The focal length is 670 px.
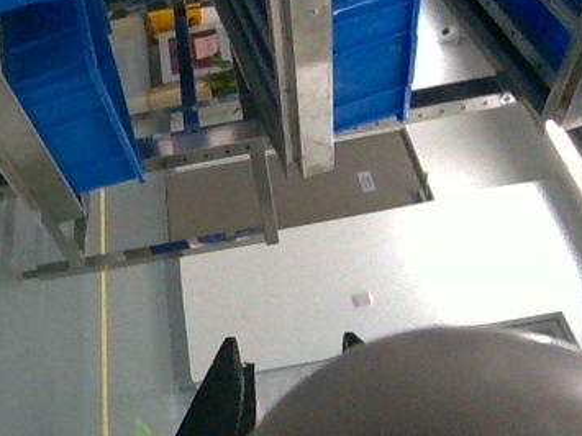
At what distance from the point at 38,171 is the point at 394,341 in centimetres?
123.4

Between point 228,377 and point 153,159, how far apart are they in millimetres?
1401

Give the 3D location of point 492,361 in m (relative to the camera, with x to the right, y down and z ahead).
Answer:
(0.023, 0.017, 0.081)

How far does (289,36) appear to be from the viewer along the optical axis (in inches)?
41.92

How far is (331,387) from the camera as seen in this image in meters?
0.08

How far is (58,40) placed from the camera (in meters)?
1.15

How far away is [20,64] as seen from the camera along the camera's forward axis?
1.13m

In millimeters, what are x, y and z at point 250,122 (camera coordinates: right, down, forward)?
(-96, -220, 1516)

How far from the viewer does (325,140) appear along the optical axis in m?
1.30

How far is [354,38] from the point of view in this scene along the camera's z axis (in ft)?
3.71

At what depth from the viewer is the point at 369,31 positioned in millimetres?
1130

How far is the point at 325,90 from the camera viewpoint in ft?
3.90

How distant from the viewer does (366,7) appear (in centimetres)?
108.3

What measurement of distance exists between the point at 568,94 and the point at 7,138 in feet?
3.44

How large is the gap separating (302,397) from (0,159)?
120.9 cm

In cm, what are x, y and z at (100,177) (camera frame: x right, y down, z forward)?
(-39.0, -8.2, 133.0)
